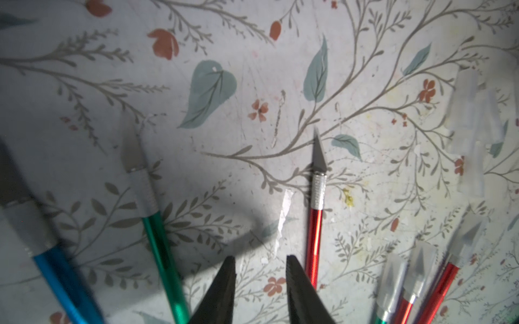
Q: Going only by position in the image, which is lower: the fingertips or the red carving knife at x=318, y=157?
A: The fingertips.
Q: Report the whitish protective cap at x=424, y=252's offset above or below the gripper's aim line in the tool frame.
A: Down 4.1 centimetres.
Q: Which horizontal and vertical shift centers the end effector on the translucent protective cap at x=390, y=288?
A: Right 10.0 centimetres, then down 5.5 centimetres.
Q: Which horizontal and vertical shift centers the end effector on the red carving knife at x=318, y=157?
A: Right 3.6 centimetres, then up 4.1 centimetres.
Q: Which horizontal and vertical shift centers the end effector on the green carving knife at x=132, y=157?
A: Left 5.6 centimetres, then up 5.4 centimetres.
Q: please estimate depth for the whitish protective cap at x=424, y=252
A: About 14.8 centimetres.
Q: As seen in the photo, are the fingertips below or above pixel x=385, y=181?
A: Below.
